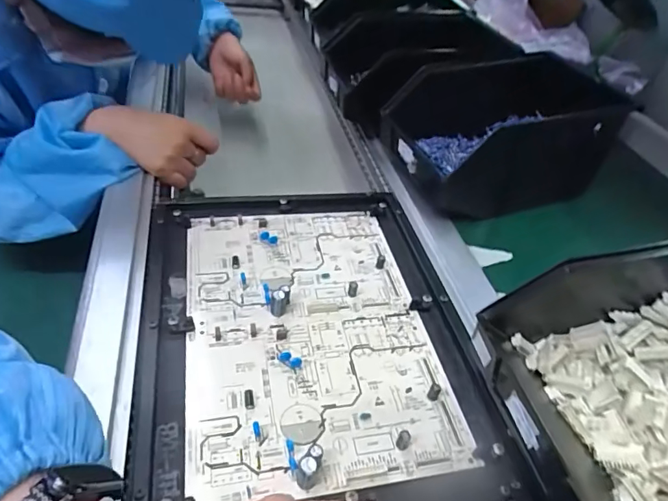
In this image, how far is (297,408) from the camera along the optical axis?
13.63 inches

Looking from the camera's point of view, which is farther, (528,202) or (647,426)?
(528,202)

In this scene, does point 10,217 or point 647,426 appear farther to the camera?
point 10,217

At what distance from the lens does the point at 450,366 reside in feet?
1.292

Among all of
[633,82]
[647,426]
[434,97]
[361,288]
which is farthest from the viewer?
[633,82]

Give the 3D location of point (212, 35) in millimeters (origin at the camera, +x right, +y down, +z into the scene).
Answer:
(-208, -368, 815)

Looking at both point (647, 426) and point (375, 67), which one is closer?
point (647, 426)

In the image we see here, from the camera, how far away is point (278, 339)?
0.392 metres

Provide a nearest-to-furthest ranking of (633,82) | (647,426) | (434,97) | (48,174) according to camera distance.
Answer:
(647,426)
(48,174)
(434,97)
(633,82)

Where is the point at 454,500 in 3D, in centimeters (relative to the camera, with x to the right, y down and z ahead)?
(7.8, 16.2, 30.9)

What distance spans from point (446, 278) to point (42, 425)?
35.4cm

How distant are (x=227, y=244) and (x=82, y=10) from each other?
250 millimetres

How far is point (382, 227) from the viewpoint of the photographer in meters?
0.532

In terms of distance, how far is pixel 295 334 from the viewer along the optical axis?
1.302ft

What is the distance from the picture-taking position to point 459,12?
2.420 ft

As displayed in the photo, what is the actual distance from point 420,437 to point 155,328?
8.61 inches

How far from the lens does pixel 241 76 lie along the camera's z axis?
81.0 centimetres

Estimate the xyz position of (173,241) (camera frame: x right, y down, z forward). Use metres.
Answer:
(-0.154, -0.008, 0.458)

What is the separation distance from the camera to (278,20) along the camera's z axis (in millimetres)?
1528

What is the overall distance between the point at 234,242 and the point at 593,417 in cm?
33.7

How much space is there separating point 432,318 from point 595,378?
0.135 meters

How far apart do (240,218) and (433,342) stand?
0.774ft

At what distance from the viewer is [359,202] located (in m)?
0.545
